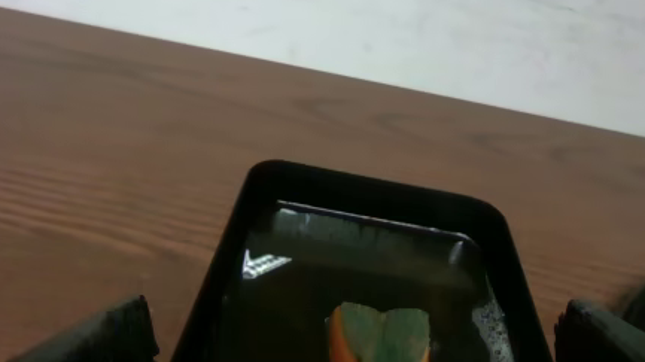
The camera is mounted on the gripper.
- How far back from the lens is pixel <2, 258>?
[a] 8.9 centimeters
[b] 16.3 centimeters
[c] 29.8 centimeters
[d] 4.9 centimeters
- [c]
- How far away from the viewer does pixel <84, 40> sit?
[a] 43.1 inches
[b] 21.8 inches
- [b]
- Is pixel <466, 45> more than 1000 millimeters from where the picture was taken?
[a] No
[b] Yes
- [a]
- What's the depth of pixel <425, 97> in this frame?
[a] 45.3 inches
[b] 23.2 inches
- [b]
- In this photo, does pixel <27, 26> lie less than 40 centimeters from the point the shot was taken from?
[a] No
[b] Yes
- [a]
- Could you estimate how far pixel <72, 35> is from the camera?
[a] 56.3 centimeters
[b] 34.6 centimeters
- [a]
